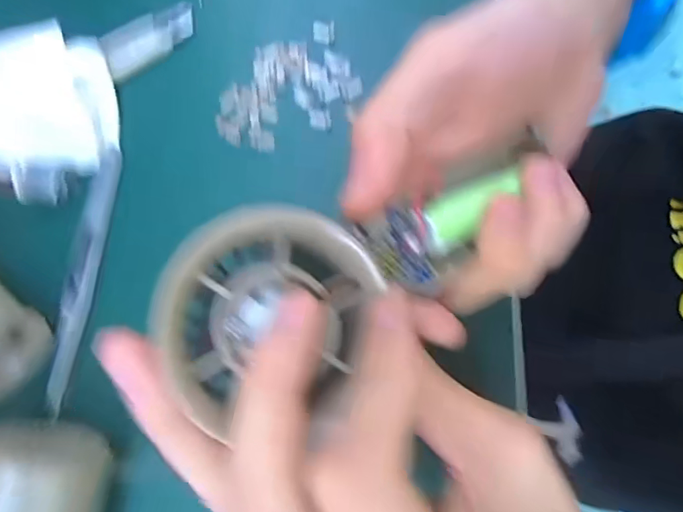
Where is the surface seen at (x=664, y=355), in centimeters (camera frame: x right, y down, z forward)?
(20.4, 6.3, 29.8)

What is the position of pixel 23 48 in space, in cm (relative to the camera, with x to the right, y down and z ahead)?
(-16.1, -10.5, 23.9)

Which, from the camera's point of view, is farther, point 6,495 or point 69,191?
point 69,191

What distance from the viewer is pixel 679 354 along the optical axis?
11.59 inches

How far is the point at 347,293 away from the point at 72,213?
0.560ft

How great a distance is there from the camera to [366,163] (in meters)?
0.142

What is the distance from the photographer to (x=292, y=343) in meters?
0.106

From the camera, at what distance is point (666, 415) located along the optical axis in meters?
0.311

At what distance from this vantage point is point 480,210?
6.31 inches

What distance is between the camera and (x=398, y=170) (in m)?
0.146

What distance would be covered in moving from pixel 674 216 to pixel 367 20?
251mm

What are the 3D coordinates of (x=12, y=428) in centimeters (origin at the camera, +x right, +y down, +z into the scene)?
(-14.0, 7.4, 20.1)

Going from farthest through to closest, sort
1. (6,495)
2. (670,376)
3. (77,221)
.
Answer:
1. (670,376)
2. (77,221)
3. (6,495)

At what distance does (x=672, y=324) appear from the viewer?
31.0 cm

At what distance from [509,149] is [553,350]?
0.192 metres

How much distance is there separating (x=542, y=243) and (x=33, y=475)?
0.203 metres

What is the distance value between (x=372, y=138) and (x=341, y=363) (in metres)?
0.067

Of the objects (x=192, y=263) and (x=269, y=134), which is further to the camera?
(x=269, y=134)

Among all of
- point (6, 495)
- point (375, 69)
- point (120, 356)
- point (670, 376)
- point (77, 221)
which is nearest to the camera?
point (120, 356)

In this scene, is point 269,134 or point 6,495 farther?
point 269,134

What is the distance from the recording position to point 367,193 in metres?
0.142

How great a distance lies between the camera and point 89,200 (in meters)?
0.234

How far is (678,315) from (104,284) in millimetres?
348
